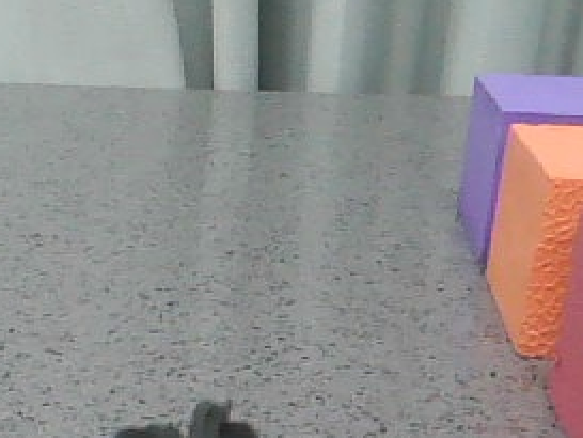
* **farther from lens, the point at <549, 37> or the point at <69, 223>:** the point at <549, 37>
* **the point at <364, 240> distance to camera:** 42 centimeters
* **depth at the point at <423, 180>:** 50 centimeters
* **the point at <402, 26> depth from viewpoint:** 67 centimeters
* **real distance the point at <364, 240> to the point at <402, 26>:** 28 centimeters
